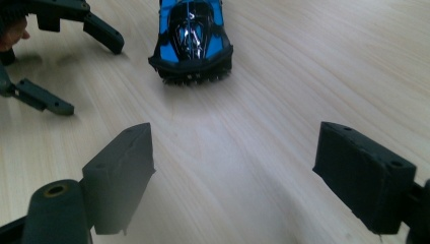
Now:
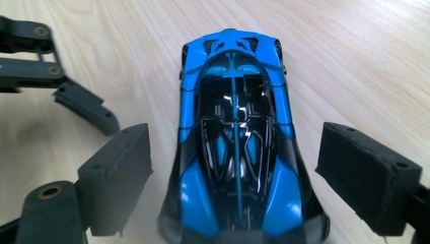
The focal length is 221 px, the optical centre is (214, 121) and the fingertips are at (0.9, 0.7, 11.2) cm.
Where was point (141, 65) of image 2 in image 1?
[134, 18]
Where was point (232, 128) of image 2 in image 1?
[187, 23]
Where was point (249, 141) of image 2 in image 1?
[197, 28]
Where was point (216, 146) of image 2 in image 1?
[179, 33]
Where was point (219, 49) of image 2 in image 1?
out of view
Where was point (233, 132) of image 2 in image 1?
[187, 25]
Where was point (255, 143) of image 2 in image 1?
[200, 29]
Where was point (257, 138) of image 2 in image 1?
[201, 24]
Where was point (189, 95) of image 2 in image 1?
[164, 19]
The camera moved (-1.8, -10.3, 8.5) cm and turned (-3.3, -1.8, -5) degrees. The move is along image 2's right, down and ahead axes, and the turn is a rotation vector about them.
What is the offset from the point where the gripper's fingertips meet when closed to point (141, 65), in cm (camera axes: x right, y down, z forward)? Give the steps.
In image 1: (134, 18)
Lens distortion: small
With the camera's turn undone = (134, 18) rotated by (3.3, 1.8, 5) degrees = (149, -3)
Parallax in y = -3 - 65 = -68 px
Pixels from centre = -3 - 121 = -124 px
Depth = (focal length * move down - pixels from centre * move ahead) / parallax = (221 * (-10.3) - (-124) * 8.5) / (-68) = (-2276.3 - (-1054)) / (-68) = -1222.3 / (-68) = 18.0 cm
Right of the camera = (x - centre x) * depth / focal length = (141 - 214) * 18.0 / 221 = -5.9 cm
Down from the camera = (y - centre y) * depth / focal length = (65 - 121) * 18.0 / 221 = -4.6 cm
Offset = (right, down, depth) - fingertips = (-5.9, -4.6, 18.0) - (0.9, 0.7, 11.2) = (-6.8, -5.3, 6.8) cm
Between the fingers? no
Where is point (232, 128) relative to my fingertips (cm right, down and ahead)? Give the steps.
In image 1: (187, 23)
Lens distortion: small
With the camera's turn undone = (187, 23) rotated by (3.3, 1.8, 5) degrees = (203, 6)
Parallax in y = 6 - 128 = -122 px
Pixels from centre = 6 - 121 = -115 px
Depth = (focal length * move down - pixels from centre * move ahead) / parallax = (221 * (-10.3) - (-115) * 8.5) / (-122) = (-2276.3 - (-977.5)) / (-122) = -1298.8 / (-122) = 10.6 cm
Right of the camera = (x - centre x) * depth / focal length = (232 - 214) * 10.6 / 221 = 0.9 cm
Down from the camera = (y - centre y) * depth / focal length = (128 - 121) * 10.6 / 221 = 0.3 cm
Offset = (right, down, depth) - fingertips = (0.9, 0.3, 10.6) - (0.9, 0.7, 11.2) = (0.0, -0.4, -0.6) cm
Between the fingers? yes
